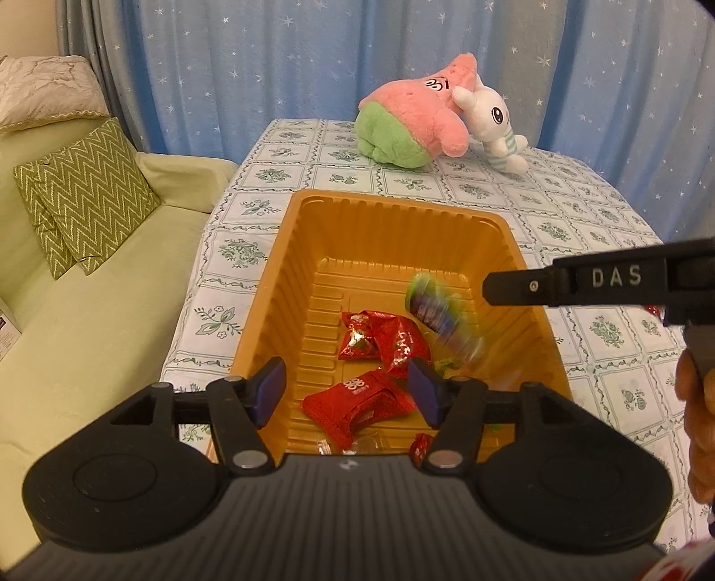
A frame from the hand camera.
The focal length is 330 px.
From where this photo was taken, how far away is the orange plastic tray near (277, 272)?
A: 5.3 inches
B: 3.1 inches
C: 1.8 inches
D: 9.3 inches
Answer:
D
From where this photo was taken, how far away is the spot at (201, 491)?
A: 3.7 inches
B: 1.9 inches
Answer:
B
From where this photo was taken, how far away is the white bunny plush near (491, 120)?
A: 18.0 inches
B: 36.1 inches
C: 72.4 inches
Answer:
A
